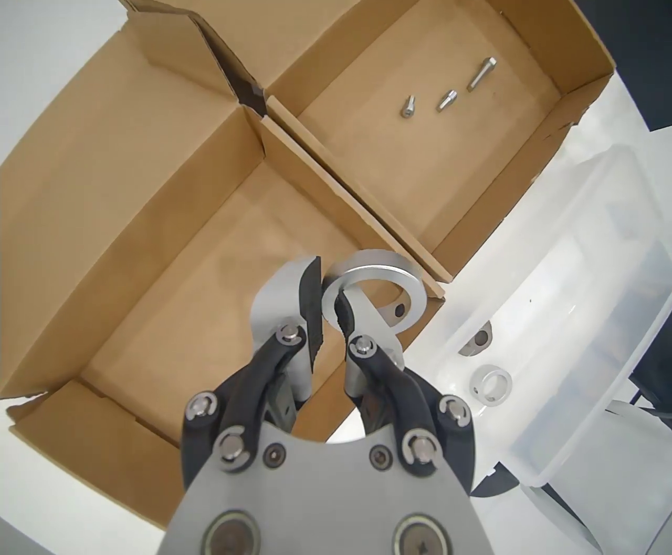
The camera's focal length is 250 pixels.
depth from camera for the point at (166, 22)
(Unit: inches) About 6.7 in.
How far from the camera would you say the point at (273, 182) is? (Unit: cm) About 24.8 cm.
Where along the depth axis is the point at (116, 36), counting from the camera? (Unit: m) About 0.261 m.
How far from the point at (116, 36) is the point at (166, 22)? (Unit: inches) About 7.2 in.
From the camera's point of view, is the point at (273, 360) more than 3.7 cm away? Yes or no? Yes.
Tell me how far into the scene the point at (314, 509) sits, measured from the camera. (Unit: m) About 0.049 m.
